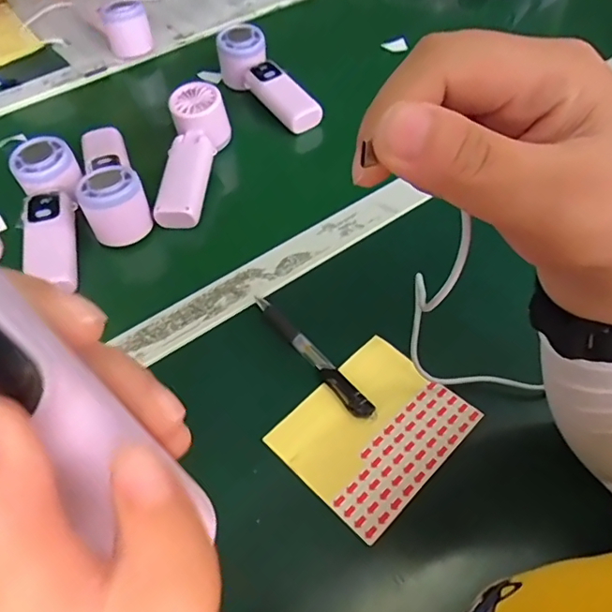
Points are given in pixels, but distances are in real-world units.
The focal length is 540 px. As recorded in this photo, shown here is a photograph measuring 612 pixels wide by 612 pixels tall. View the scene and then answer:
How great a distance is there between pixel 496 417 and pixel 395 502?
10.7cm

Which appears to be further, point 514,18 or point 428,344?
point 514,18

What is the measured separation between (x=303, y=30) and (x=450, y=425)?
631 millimetres

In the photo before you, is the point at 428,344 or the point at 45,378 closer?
the point at 45,378

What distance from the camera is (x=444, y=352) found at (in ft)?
1.371

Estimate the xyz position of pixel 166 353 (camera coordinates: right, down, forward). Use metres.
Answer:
(-0.112, 0.038, 0.430)

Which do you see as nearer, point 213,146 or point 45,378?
point 45,378

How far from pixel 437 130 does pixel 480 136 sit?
11 millimetres

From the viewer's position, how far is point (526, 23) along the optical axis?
2.776 ft

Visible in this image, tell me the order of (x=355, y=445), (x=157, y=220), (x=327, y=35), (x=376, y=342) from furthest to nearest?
(x=327, y=35), (x=157, y=220), (x=376, y=342), (x=355, y=445)

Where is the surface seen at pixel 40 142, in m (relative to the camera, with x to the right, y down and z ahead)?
(-0.254, -0.156, 0.513)

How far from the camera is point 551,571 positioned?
0.834 feet

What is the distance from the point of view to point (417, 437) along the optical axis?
37.1 centimetres

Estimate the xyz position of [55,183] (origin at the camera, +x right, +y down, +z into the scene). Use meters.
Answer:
(-0.237, -0.116, 0.507)

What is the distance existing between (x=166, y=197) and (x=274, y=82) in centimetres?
21.0

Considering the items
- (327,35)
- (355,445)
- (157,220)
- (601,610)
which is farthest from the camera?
(327,35)

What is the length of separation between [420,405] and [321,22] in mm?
607

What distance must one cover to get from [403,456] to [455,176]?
263 millimetres

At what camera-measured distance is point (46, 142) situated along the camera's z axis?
514 millimetres

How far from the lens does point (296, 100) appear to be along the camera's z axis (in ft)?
1.961

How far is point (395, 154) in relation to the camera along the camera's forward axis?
0.141 m

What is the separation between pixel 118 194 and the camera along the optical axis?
1.561 ft

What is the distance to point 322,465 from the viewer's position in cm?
36.3
